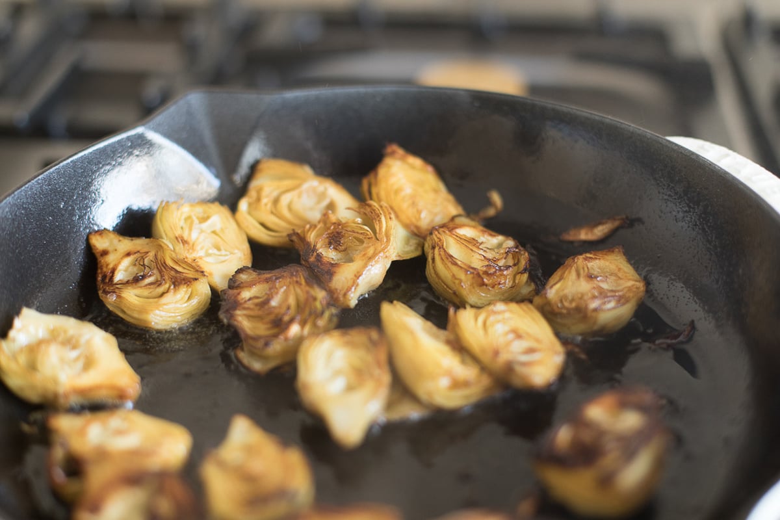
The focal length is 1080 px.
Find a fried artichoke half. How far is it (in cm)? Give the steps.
Position in the image: (110, 445)
Endpoints: (50, 453), (190, 437)
Size in the image = √((190 - 50)² + (453 - 437)²) = 141 px
Physical size ≈ 4.5 cm
Depth = focal length · physical size / size in the image = 1080 · 4.5 / 141 = 34.5 cm
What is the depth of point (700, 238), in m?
0.415
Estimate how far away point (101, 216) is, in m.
0.434
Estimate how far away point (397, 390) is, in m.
0.372
